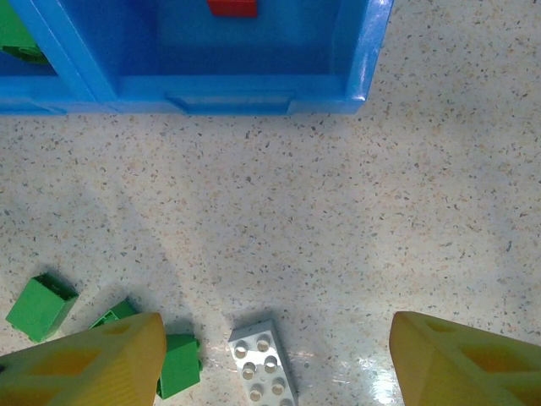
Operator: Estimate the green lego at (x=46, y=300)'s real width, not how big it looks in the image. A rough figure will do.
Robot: 3 centimeters
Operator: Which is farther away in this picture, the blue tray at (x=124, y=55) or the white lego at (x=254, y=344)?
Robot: the white lego
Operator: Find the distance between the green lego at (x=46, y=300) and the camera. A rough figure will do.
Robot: 24 centimeters
